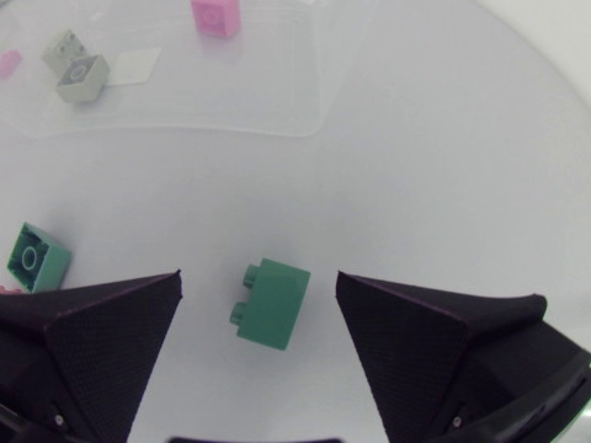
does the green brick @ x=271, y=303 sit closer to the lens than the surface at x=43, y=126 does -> Yes
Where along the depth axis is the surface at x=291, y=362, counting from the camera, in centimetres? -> ~12.2 centimeters
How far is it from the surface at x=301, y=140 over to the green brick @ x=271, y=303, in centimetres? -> ~9.6 centimeters
